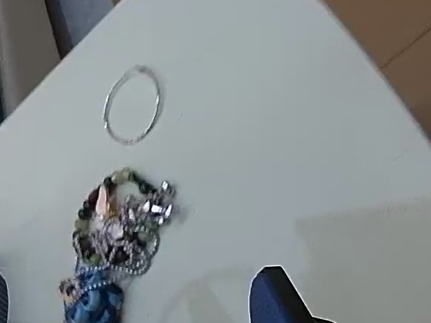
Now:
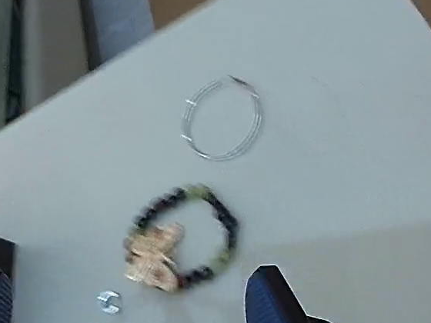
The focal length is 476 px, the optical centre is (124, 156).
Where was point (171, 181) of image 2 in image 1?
[103, 173]
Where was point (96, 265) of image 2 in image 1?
[56, 260]
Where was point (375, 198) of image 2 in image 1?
[262, 147]
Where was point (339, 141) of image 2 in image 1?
[226, 102]
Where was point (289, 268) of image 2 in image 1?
[198, 227]
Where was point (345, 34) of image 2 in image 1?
[224, 4]
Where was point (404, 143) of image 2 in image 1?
[282, 90]
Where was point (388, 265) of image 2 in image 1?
[281, 207]
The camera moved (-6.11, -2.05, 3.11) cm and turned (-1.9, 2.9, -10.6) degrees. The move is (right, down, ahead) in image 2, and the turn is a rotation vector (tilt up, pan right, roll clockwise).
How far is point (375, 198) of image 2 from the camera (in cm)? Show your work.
In image 1: (262, 147)
Lens distortion: too large to triangulate
Depth ≈ 20.2 cm
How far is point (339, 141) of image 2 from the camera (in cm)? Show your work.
In image 1: (226, 102)
Lens distortion: too large to triangulate
Depth ≈ 22.4 cm
